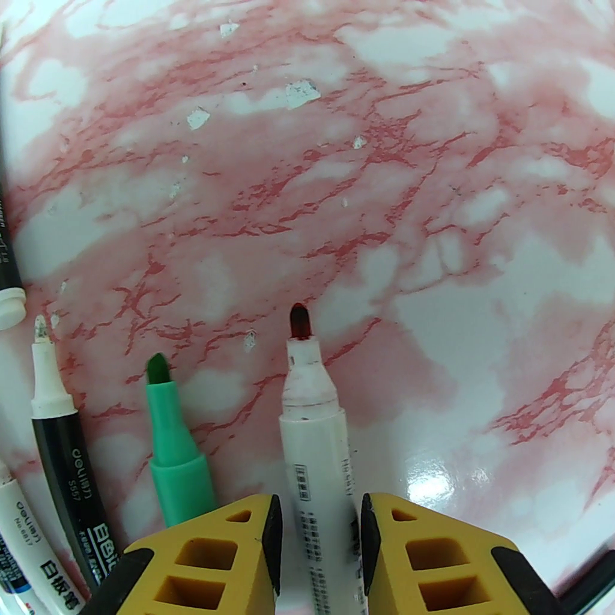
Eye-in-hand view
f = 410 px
### If the marker at (313, 423) and the white pen at (6, 502) swapped places, which way would the white pen at (6, 502) have to move across the image, right or left?
right

### If a robot used the marker at (313, 423)'s position as its estimate of where the white pen at (6, 502) is, which way would that estimate be off in the image, right or left?
right

